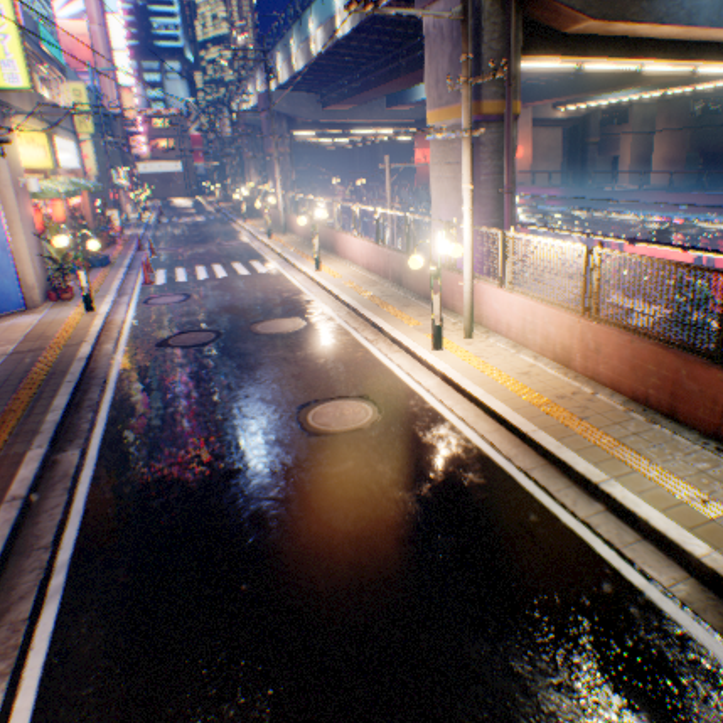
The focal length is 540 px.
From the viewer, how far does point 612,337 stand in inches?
320

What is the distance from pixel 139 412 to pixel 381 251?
33.0 ft

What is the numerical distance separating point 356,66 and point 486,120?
2080cm

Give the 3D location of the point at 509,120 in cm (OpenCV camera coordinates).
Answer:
(396, -643, 1368)

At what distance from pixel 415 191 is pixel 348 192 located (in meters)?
7.59

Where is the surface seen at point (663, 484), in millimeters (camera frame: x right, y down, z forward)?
(3470, 1399, 6004)

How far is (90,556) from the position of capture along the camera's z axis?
20.2 feet

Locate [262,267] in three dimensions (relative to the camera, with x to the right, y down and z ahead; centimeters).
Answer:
(-402, -396, 2246)

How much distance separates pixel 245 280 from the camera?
65.5ft

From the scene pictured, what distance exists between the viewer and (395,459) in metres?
7.46

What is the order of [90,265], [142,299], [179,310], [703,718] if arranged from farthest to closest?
[90,265] > [142,299] > [179,310] > [703,718]

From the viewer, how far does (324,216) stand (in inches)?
740

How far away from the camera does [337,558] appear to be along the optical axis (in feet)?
18.8

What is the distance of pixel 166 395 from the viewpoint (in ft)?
33.6

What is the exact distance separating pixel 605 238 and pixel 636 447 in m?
15.8

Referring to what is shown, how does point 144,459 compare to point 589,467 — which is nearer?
point 589,467

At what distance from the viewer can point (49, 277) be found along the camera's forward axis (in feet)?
59.6

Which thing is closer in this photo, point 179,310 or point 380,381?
point 380,381

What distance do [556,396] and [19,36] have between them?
17.2 meters

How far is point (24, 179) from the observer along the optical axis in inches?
653

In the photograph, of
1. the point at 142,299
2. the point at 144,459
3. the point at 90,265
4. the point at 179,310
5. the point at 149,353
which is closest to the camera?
the point at 144,459

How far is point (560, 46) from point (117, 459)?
1542 cm

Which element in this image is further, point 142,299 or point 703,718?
point 142,299
